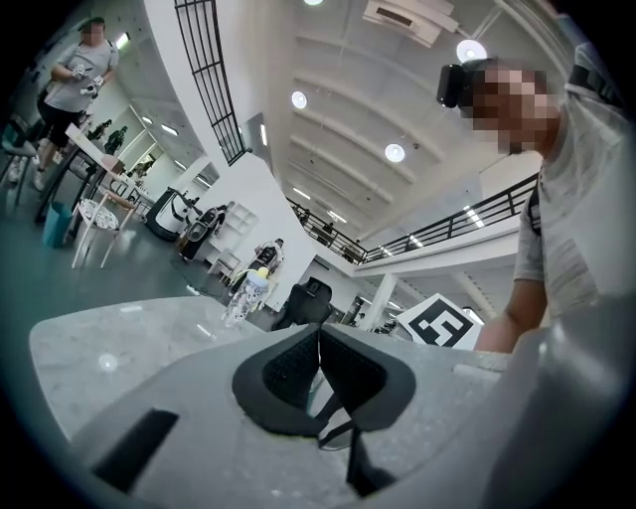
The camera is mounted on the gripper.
(1) At what distance from the camera does the spot at pixel (373, 218) appear?
Solution: About 26 feet.
(2) Distance of the spot at pixel (319, 271) from the lens?
Solution: Maybe 21 feet.
(3) Is the spot at pixel (290, 158) more than 36 feet from where the picture was taken? Return a boolean.
Solution: False
(4) How far back from the lens is the spot at pixel (316, 233)?
Solution: Looks like 21 feet.
(5) What's the range from the camera to the spot at pixel (378, 295)?
Solution: Its depth is about 11 feet.
(6) Given the spot at pixel (212, 142) and the spot at pixel (268, 142), return the one closer to the camera.
Solution: The spot at pixel (212, 142) is nearer.
